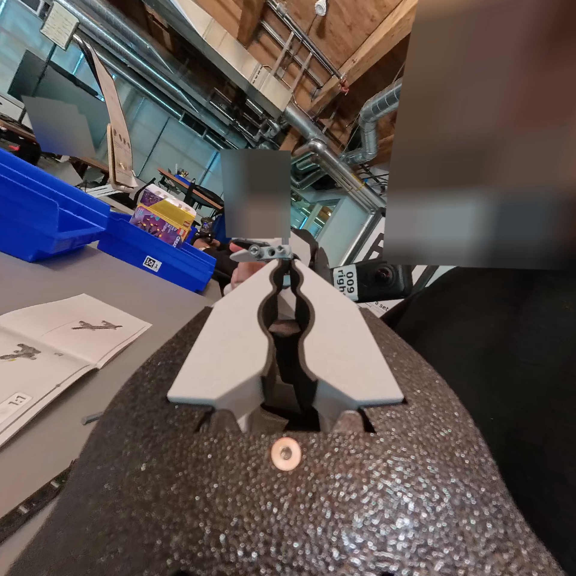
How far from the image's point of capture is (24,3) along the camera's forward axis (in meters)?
3.954

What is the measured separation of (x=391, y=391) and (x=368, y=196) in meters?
4.161

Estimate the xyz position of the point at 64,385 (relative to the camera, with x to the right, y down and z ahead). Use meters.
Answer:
(-0.182, 0.080, 0.198)

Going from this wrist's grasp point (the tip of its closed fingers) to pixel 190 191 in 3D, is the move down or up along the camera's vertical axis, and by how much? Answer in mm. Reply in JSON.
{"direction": "up", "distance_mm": 1017}

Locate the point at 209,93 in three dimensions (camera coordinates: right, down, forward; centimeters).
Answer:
(-152.6, -376.9, 468.2)

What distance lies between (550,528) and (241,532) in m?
0.221

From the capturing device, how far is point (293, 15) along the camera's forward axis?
2847mm

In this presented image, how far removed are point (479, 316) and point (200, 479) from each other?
30.4 cm

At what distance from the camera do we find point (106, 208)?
0.520m

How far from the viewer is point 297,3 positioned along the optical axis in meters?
2.690

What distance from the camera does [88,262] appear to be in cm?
45.8

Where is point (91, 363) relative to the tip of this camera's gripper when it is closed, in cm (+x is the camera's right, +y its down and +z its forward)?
(-20.1, 9.2, 9.5)

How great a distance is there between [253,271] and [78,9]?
23.090 feet

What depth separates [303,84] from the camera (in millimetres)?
3628

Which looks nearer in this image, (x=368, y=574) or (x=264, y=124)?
(x=368, y=574)

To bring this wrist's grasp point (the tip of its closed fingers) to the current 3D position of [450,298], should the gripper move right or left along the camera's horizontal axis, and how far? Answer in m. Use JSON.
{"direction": "right", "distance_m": 0.201}

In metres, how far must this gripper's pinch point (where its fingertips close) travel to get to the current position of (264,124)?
5.324

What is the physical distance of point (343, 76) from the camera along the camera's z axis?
2534 millimetres

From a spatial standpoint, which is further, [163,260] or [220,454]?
[163,260]

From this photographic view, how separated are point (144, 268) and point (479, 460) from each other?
752 mm

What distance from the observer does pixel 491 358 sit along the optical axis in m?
0.221

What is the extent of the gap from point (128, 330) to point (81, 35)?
298.76 inches

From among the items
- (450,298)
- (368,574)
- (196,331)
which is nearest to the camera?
(368,574)

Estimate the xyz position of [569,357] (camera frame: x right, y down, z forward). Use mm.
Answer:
(213, 53, 183)

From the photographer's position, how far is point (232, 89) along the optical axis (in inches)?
174.72

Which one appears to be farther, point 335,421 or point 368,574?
point 335,421

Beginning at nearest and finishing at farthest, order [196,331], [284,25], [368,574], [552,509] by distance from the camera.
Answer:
[368,574]
[196,331]
[552,509]
[284,25]
